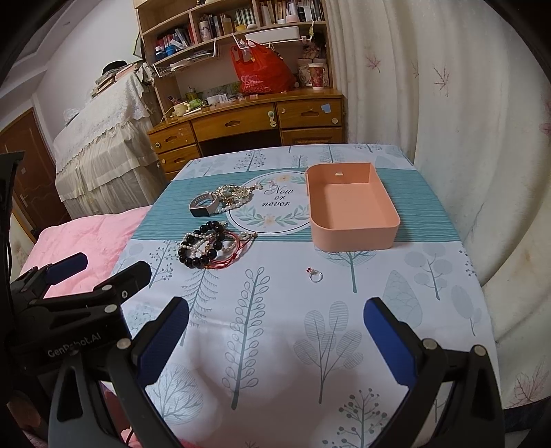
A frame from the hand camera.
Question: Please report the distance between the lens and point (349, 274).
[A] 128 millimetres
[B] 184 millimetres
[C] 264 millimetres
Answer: C

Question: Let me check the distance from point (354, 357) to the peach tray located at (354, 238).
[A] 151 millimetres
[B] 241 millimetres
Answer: A

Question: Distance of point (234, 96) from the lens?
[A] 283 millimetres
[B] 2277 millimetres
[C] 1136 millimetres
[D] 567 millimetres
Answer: C

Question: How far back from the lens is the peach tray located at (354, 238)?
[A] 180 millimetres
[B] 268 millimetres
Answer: B

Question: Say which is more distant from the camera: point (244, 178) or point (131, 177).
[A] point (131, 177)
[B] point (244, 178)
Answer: A

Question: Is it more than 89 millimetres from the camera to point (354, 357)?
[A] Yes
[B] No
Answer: A

